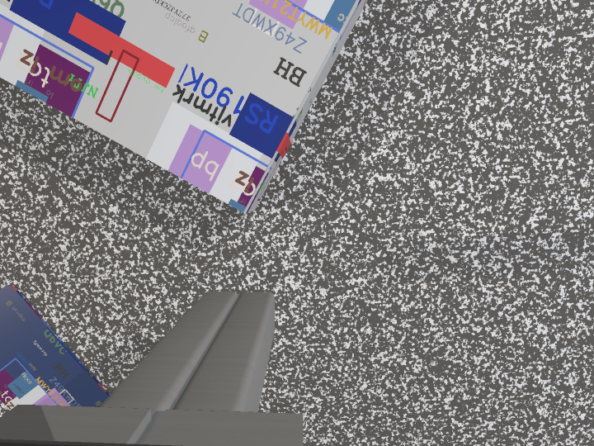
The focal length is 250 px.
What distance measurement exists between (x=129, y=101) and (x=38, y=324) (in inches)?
5.29

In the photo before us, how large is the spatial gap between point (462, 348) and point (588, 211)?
93 millimetres

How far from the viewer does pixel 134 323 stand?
138mm

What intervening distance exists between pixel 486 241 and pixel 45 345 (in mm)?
245

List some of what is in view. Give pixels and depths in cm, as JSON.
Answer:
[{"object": "card", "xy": [39, 361], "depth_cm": 14.1}]

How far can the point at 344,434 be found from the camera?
142 millimetres

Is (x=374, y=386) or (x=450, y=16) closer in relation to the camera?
(x=450, y=16)

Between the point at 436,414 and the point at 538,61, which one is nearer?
the point at 538,61

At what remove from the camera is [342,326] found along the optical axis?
134 mm

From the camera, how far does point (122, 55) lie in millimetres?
102

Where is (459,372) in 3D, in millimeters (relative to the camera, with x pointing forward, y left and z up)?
(135, -89, -82)

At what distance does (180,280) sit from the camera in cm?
13.4

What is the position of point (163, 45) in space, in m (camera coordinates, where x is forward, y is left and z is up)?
(0.101, 0.054, 0.072)

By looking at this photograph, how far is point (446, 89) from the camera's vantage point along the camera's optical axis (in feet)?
0.39

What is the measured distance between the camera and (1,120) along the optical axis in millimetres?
127

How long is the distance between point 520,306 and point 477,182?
70 millimetres

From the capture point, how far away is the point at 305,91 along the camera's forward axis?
10.2 centimetres
